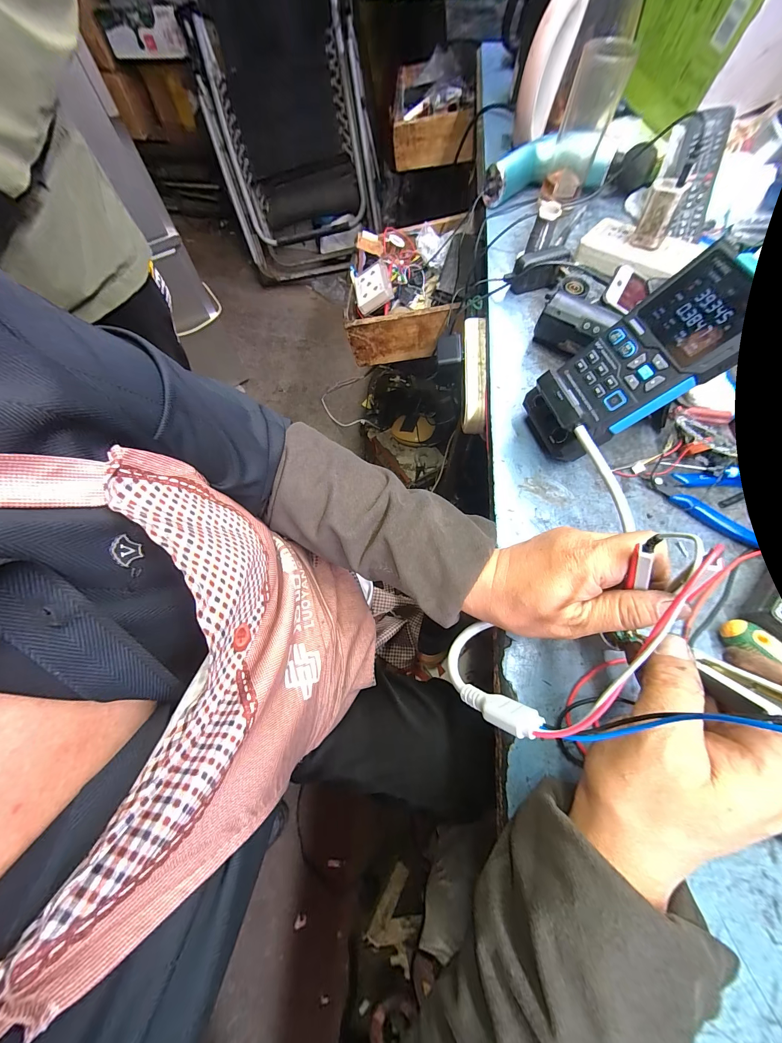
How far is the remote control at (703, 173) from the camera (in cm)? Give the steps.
Opposite edges: (710, 108), (674, 238)
True span across the view ≈ 18.5 cm
Apparent span = √((710 - 674)² + (238 - 108)²) = 135 px
Focal length ≈ 330 px
Distance from the camera = focal length · true span / apparent span = 330 · 18.5 / 135 = 45.2 cm
